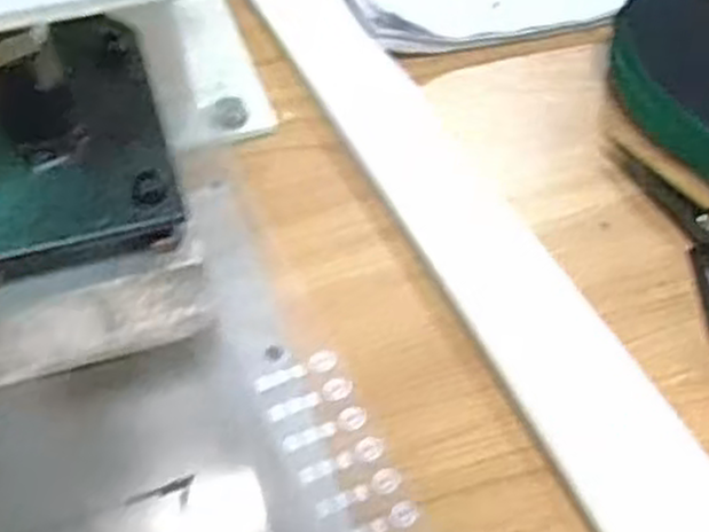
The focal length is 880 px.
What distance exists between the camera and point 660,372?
1.275 ft

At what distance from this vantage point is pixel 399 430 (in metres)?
0.369

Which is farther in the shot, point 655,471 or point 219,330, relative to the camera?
point 219,330

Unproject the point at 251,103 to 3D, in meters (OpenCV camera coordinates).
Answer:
(-0.057, -0.090, 0.498)

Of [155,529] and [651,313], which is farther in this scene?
[651,313]

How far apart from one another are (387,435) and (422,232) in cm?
10.8

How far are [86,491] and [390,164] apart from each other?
21.6cm

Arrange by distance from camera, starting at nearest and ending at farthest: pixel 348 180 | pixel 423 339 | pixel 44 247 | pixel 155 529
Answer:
pixel 44 247 → pixel 155 529 → pixel 423 339 → pixel 348 180

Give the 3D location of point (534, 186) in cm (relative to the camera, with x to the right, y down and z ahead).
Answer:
(9.5, -4.2, 46.2)

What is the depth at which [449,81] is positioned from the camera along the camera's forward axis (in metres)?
0.514

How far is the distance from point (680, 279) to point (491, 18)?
0.212 meters

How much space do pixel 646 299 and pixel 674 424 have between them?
0.074m

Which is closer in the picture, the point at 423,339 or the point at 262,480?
the point at 262,480

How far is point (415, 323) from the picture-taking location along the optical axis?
15.83 inches

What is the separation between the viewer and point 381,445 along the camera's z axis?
36.5 centimetres

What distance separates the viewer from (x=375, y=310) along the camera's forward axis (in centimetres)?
40.8

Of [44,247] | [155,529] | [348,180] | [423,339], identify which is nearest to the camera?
[44,247]

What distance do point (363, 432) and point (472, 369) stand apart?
57 millimetres

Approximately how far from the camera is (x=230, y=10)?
21.31 inches

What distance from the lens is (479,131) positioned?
48.9 cm

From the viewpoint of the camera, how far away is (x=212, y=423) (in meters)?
0.371

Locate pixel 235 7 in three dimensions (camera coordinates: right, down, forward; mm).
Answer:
(-71, -156, 543)
